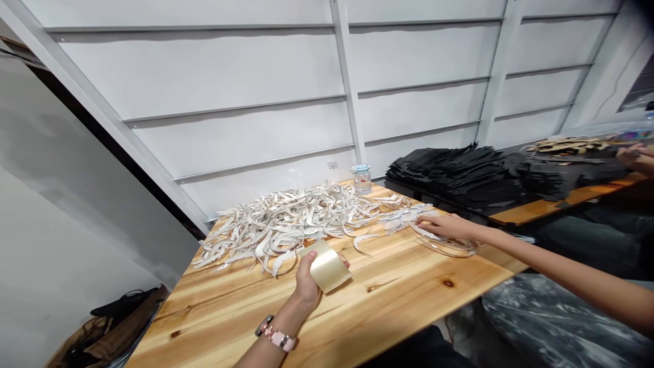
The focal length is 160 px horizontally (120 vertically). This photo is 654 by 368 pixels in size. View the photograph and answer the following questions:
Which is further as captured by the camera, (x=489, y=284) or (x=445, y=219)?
(x=445, y=219)

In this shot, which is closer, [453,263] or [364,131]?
[453,263]

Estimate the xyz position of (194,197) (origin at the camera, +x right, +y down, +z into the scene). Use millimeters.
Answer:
(-634, 83, 761)

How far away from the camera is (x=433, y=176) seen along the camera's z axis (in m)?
0.67

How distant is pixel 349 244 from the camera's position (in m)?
0.44

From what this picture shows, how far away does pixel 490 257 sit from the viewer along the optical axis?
336mm

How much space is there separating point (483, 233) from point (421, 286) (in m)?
0.18

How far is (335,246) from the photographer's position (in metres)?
0.44

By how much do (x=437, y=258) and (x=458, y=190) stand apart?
360 millimetres

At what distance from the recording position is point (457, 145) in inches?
43.35

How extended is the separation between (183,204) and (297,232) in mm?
571

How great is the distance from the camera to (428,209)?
536 millimetres

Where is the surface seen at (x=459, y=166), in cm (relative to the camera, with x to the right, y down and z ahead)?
(45.6, -8.2, 56.1)

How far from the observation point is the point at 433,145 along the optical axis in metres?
1.05

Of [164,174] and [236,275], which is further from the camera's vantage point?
[164,174]

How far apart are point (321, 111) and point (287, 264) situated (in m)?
0.80

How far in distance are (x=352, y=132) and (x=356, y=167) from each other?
0.31 m

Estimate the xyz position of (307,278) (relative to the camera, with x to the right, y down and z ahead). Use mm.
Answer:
(-34, 205, 264)

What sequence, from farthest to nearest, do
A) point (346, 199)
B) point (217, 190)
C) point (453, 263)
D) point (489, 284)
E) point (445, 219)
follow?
1. point (217, 190)
2. point (346, 199)
3. point (445, 219)
4. point (453, 263)
5. point (489, 284)

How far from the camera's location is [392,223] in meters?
0.49

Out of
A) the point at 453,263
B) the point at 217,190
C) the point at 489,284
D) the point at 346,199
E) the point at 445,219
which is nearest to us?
the point at 489,284

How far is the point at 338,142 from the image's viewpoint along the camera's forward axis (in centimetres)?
85.2

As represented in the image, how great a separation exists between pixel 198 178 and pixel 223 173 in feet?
0.36
